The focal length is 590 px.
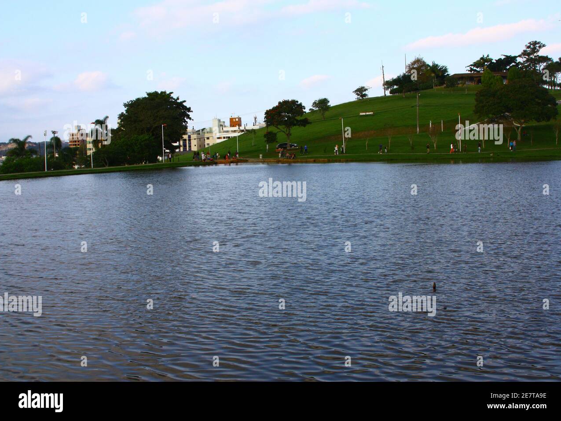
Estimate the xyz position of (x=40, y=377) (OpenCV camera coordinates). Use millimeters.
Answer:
(-3983, 2769, 9787)

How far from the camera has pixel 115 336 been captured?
11.8 m

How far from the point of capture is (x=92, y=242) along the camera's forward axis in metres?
23.7

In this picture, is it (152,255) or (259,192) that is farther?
(259,192)

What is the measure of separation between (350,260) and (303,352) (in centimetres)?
796

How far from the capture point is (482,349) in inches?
414

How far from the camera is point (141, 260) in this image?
1975 cm

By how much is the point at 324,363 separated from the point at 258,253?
1027 centimetres

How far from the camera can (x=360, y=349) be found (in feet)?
34.8

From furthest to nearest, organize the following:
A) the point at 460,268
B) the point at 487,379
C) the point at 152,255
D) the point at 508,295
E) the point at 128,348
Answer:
the point at 152,255 → the point at 460,268 → the point at 508,295 → the point at 128,348 → the point at 487,379

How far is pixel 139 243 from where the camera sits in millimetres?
23206

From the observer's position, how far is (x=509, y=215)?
2785cm

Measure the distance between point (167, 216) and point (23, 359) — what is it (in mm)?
21465

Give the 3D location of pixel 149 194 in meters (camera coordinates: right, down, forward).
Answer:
(-10.30, -1.26, 46.35)

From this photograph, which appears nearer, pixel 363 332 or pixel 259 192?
pixel 363 332

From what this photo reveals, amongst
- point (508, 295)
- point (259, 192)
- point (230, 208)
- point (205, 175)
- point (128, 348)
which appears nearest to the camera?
point (128, 348)

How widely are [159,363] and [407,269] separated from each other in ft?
29.4

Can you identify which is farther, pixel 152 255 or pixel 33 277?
pixel 152 255

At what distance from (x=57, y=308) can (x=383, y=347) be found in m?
7.81

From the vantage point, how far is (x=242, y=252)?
66.8ft

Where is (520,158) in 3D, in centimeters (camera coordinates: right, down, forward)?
(3219, -700, 7902)

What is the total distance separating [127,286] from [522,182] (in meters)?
37.0

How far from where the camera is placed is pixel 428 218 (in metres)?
27.6
